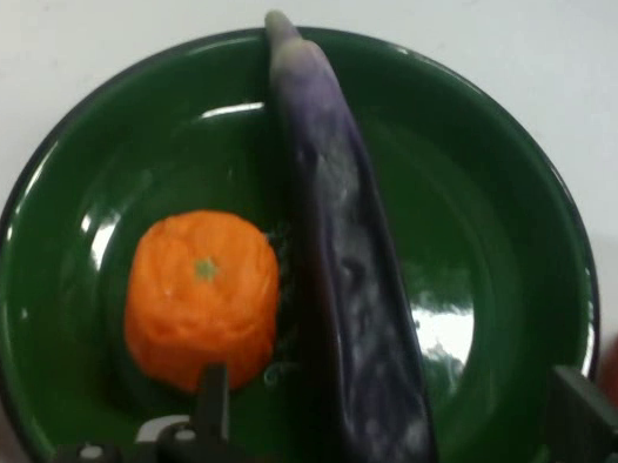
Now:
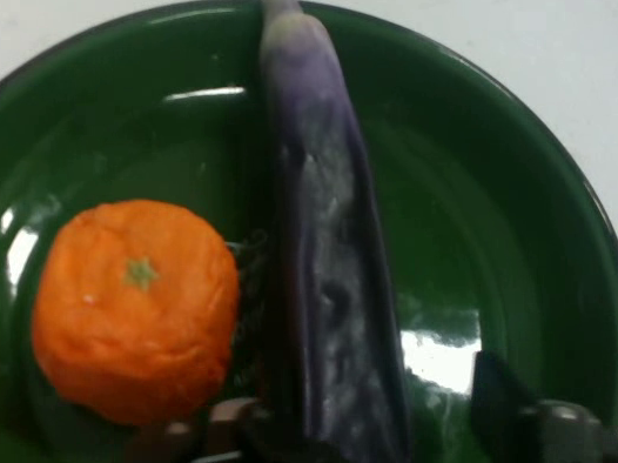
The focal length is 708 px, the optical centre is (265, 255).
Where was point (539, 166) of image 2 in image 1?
[509, 149]
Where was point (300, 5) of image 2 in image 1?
[299, 31]
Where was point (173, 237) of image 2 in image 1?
[227, 239]
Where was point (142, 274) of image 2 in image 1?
[207, 270]
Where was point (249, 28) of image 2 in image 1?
[258, 54]
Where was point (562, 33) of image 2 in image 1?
[520, 27]
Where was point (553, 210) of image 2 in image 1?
[523, 185]
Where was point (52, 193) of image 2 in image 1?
[112, 207]
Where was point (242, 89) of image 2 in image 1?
[257, 105]
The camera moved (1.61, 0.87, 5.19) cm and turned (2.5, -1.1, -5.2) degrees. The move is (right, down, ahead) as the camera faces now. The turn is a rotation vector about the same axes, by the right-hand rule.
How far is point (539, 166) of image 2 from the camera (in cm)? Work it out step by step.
Match in image 1: (509, 149)
Lens distortion: small
Without the rotation = (509, 149) rotated by (-2.5, 1.1, 5.2) degrees = (530, 203)
Disparity in y = 203 − 166 = 37 px
Pixels from centre = 203 − 255 = -52 px
Depth = (focal length × move down − pixels from centre × move ahead) ÷ disparity = (708 × 0.87 − (-52) × 5.19) ÷ 37 = (615.96 − (-269.88)) ÷ 37 = 885.84 ÷ 37 = 23.9 cm
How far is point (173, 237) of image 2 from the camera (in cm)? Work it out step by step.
Match in image 1: (227, 239)
Lens distortion: small
Without the rotation = (227, 239) rotated by (-2.5, 1.1, 5.2) degrees = (241, 267)
Disparity in x = 241 − 173 = 68 px
Pixels from centre = 241 − 265 = -24 px
Depth = (focal length × move right − pixels from centre × move ahead) ÷ disparity = (708 × 1.61 − (-24) × 5.19) ÷ 68 = (1139.88 − (-124.56)) ÷ 68 = 1264.44 ÷ 68 = 18.6 cm
